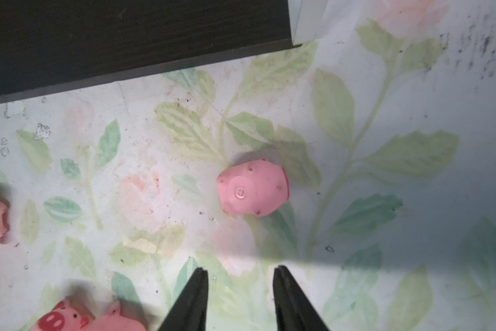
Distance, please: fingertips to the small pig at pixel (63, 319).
0.144 metres
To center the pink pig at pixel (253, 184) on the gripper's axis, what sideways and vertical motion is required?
right: 0.010 metres, up: 0.028 metres
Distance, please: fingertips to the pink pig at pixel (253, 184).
0.043 metres
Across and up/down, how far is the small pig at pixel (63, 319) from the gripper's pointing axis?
left: 0.125 metres, down: 0.070 metres
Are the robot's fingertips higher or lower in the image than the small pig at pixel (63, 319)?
higher
